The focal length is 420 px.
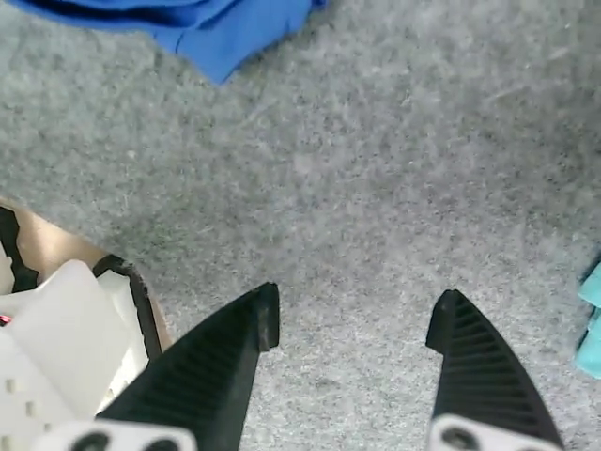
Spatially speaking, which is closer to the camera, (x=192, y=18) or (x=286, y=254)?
(x=192, y=18)

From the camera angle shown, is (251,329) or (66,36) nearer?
(251,329)

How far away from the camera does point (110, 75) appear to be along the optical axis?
0.153 m

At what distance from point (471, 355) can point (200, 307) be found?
12.9 cm

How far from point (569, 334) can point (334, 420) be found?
126mm

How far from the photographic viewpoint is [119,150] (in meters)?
0.164

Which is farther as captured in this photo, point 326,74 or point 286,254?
point 286,254

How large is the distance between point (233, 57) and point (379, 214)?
8.4 centimetres

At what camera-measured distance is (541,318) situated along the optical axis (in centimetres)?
20.3

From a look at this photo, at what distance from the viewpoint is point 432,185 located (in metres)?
0.174

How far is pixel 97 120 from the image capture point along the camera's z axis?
0.159 m

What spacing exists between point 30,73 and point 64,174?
38 mm

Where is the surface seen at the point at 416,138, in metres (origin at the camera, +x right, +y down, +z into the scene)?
(0.042, -0.034, 0.166)

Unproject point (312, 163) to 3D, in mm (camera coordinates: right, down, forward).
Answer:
(1, -25, 169)

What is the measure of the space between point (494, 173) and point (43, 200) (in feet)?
0.599

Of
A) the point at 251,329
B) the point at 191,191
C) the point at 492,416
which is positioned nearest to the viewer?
the point at 492,416

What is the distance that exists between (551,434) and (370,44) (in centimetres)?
13.0

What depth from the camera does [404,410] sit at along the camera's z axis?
0.224 meters

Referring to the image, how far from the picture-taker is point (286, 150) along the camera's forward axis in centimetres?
16.6

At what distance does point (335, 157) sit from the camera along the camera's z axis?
168mm

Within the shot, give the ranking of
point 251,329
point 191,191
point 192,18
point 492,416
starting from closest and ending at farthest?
point 492,416, point 251,329, point 192,18, point 191,191

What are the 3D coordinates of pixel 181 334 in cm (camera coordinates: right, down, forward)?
(-6.0, 5.1, 20.0)

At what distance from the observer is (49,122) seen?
15.9cm
